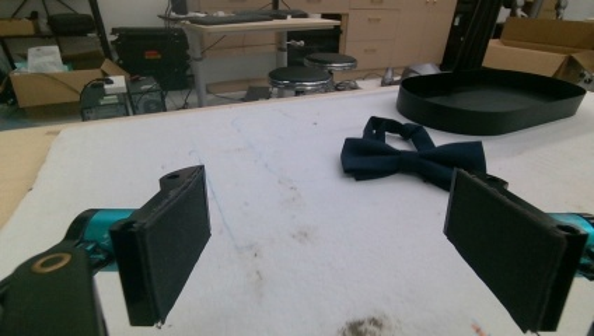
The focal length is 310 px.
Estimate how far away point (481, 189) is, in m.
0.084
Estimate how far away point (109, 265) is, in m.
0.071
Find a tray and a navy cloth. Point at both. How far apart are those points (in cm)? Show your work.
Tray: at (485, 101), depth ≈ 47.1 cm
Navy cloth: at (371, 160), depth ≈ 26.8 cm
Offset in the image plane ≈ 24.7 cm
Depth offset = 47.1 - 26.8 = 20.3 cm
Total distance = √(offset in the image plane² + depth offset²) = √(24.7² + 20.3²) = 32.0 cm
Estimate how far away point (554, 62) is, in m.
1.612
